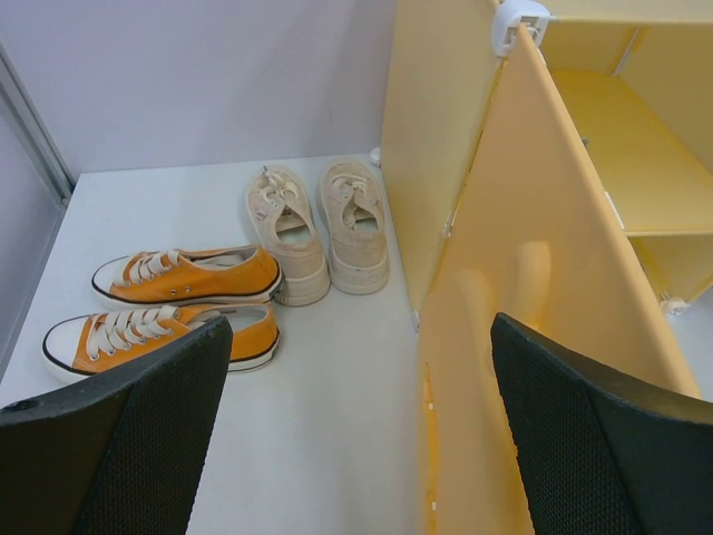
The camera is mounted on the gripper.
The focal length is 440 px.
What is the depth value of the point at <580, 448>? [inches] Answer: Roughly 3.4 inches from the viewpoint.
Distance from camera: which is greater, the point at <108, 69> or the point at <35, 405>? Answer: The point at <108, 69>, I'd say.
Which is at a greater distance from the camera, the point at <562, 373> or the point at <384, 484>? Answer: Farther: the point at <384, 484>
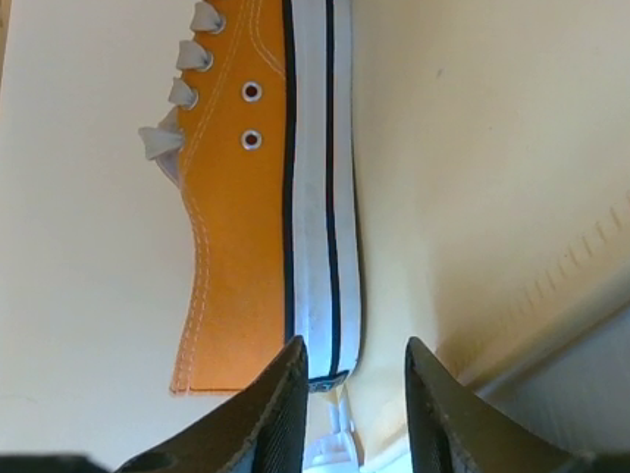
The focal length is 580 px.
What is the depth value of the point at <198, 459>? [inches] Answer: Roughly 2.8 inches from the viewpoint.
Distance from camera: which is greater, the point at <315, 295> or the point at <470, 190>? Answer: The point at <315, 295>, I'd say.
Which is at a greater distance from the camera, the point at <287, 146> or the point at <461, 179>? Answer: Farther: the point at <287, 146>
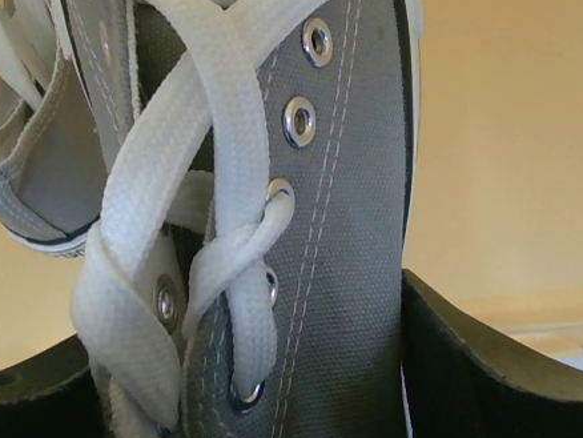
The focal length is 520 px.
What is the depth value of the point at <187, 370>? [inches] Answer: Roughly 3.2 inches from the viewpoint.
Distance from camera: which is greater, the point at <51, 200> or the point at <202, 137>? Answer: The point at <51, 200>, I'd say.
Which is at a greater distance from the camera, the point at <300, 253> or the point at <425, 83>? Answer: Farther: the point at <425, 83>
